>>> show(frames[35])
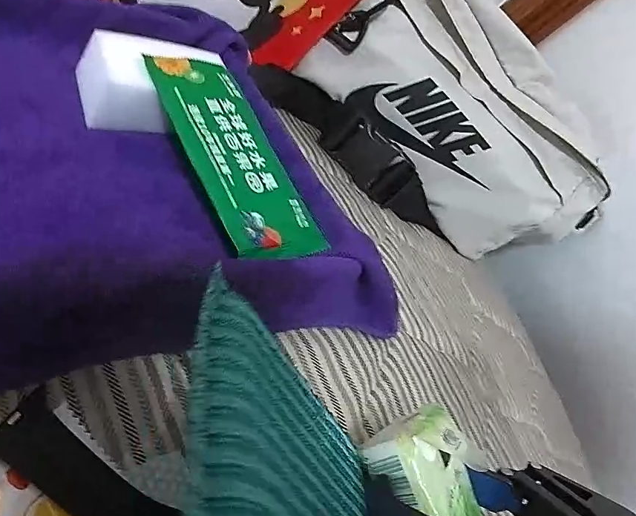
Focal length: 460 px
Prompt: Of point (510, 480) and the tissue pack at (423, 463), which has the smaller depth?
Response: tissue pack at (423, 463)

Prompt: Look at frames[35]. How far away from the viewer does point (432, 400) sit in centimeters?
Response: 25.5

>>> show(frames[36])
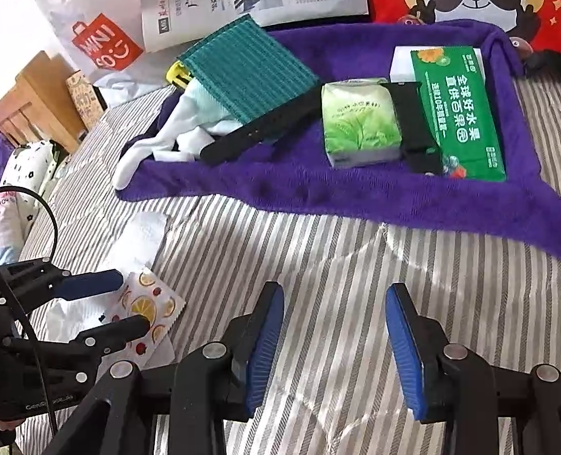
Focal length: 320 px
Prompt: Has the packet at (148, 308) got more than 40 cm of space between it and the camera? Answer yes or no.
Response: no

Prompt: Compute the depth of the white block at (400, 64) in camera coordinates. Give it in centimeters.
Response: 22.4

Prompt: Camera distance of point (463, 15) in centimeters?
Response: 22.3

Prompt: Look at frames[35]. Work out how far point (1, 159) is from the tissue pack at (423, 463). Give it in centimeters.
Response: 21.0

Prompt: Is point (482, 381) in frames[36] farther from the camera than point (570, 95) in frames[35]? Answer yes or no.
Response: no

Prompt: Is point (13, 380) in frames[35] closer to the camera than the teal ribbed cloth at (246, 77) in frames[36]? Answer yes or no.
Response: yes

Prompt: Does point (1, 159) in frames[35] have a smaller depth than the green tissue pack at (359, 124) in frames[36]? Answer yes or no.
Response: yes

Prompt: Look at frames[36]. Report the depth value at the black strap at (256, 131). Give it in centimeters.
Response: 23.9

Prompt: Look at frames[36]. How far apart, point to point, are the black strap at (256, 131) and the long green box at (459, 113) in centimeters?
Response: 15.5

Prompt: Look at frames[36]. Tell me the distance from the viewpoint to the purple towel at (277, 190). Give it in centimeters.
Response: 21.3

